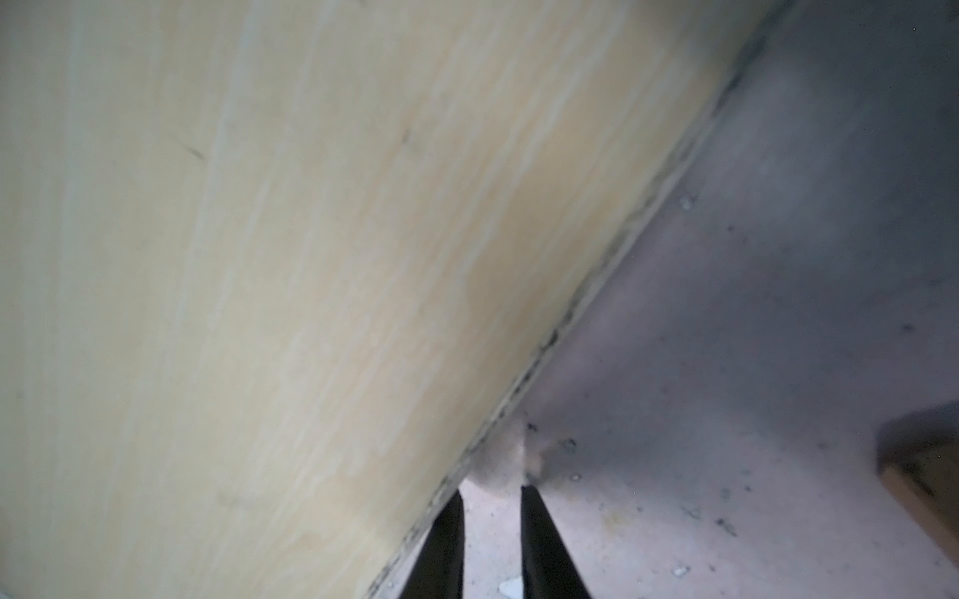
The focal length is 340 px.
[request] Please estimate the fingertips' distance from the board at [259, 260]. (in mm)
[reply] 81
